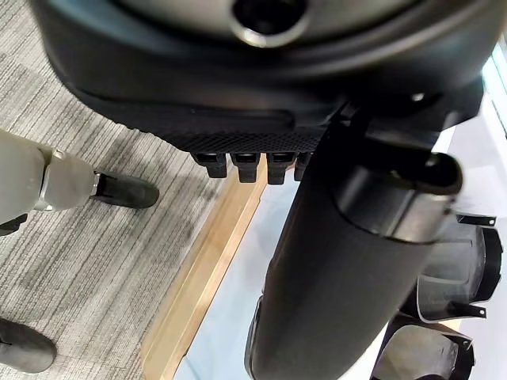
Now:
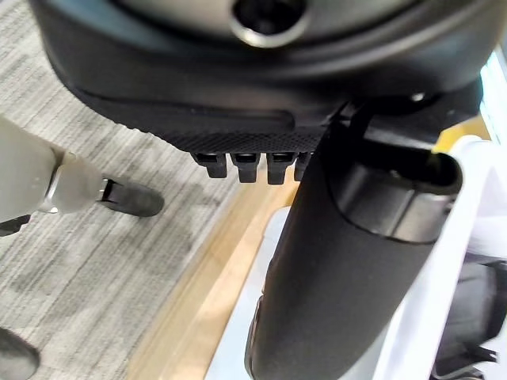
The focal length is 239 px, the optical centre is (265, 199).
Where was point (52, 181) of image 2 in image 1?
[44, 181]
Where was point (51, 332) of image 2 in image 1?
[64, 323]
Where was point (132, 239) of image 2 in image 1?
[132, 231]
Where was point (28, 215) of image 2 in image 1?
[25, 214]
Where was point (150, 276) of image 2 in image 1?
[153, 265]
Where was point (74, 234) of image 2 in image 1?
[74, 230]
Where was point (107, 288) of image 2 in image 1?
[113, 279]
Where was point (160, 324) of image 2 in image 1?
[167, 309]
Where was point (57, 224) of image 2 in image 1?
[56, 221]
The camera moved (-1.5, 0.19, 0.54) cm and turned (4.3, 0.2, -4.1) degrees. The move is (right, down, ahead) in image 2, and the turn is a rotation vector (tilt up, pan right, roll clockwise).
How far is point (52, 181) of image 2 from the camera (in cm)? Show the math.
Match in image 1: (44, 181)
Lens distortion: small
Corrected for the turn = (44, 181) rotated by (-4.3, -0.2, 4.1) degrees = (45, 183)
Parallax in x = 45 - 52 = -7 px, too small to triangulate
Depth ≈ 22.6 cm
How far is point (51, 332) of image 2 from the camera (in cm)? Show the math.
Match in image 1: (64, 323)
Lens distortion: small
Corrected for the turn = (64, 323) rotated by (-4.3, -0.2, 4.1) degrees = (45, 331)
Parallax in x = 45 - 51 = -6 px, too small to triangulate
Depth ≈ 44.3 cm
